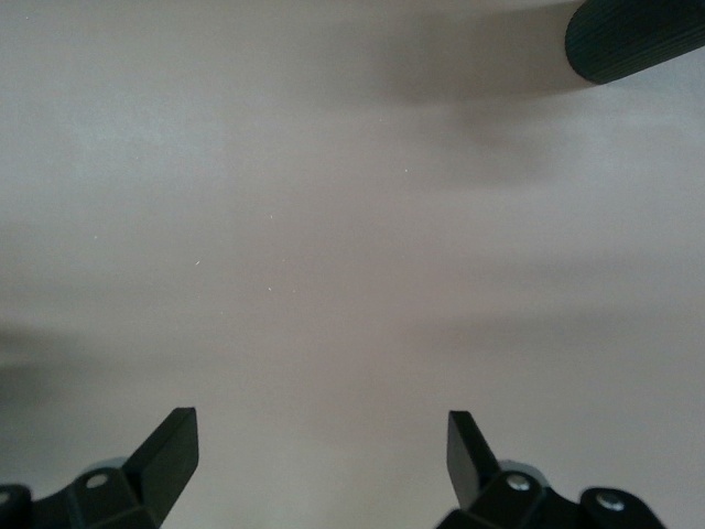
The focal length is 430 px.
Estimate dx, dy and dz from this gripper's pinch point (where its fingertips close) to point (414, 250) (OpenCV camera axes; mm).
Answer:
(85, -79, 370)

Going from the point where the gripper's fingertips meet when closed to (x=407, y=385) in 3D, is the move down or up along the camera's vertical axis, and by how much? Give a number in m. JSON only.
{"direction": "down", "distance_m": 0.098}

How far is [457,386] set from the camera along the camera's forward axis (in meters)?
0.567

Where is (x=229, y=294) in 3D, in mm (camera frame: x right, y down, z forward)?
(-160, 37, 544)

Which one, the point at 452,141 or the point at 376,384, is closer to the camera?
the point at 452,141

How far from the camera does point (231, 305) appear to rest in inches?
21.52

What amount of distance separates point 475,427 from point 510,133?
17.96 inches

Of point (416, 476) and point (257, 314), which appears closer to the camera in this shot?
point (257, 314)

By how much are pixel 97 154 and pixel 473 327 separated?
20.23 inches

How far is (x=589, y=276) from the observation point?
0.540 meters

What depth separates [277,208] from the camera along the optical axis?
52.4 cm

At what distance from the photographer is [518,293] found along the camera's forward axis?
54.4cm

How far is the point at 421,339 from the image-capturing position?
1.820 feet

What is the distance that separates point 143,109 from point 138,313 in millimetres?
253

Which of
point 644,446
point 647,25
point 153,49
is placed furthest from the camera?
point 644,446

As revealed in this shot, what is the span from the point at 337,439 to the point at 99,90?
53.0 centimetres

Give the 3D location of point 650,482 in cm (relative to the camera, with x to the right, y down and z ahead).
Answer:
(41.5, 30.4, 59.4)

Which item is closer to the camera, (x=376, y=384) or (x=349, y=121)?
(x=349, y=121)

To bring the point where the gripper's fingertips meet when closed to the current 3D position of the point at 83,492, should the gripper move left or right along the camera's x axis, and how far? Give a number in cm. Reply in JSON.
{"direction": "left", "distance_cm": 5.4}

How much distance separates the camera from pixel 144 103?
0.501m

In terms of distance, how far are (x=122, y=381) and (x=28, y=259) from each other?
0.642 ft

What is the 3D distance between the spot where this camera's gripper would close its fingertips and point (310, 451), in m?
0.467

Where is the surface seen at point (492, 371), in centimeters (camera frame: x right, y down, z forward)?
(18.2, 14.0, 56.3)

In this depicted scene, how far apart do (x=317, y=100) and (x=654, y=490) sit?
70.0 cm

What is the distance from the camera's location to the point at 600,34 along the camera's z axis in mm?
416

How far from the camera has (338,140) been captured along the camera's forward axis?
1.673 ft

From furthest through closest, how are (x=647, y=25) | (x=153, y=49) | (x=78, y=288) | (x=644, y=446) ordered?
(x=644, y=446) → (x=78, y=288) → (x=153, y=49) → (x=647, y=25)
